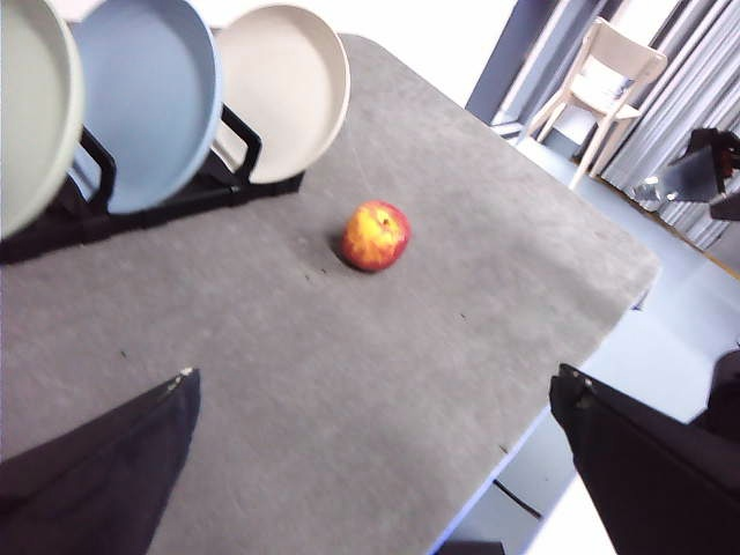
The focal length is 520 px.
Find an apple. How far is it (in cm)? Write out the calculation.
Position in the image: (378, 230)
Opposite edges: (359, 268), (391, 205)
Span in the image = sqrt((391 - 359)**2 + (268 - 205)**2) = 71 px
Real span ~ 7.7 cm
Depth = focal length * real span / span in the image = 520 * 7.7 / 71 = 56.4 cm
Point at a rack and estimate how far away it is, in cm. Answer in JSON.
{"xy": [73, 220], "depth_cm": 44.8}
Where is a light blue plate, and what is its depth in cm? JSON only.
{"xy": [147, 51], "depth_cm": 48.3}
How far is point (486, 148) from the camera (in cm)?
95.9
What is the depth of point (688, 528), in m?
0.063
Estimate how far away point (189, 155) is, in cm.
43.9
